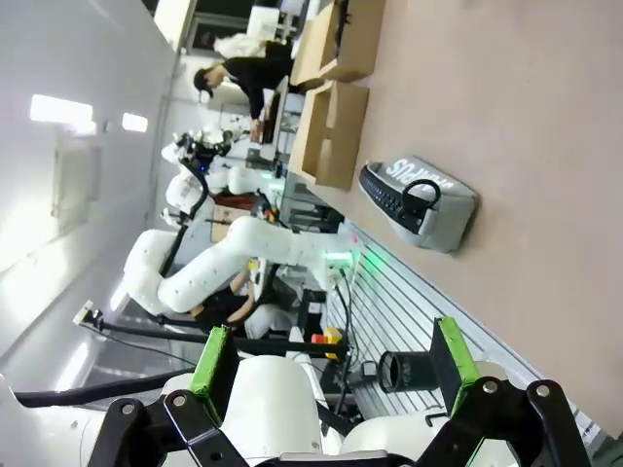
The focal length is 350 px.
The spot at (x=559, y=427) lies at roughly 7 centimeters from the camera.
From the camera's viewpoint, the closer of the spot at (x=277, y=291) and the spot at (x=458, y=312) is the spot at (x=458, y=312).
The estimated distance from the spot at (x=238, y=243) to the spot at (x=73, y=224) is 285 centimeters.
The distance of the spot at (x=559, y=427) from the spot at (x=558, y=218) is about 25 centimeters.
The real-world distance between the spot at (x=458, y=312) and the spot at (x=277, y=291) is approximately 269 centimeters.
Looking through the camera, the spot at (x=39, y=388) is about 224 centimeters away.
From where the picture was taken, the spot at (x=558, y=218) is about 26 centimeters away.
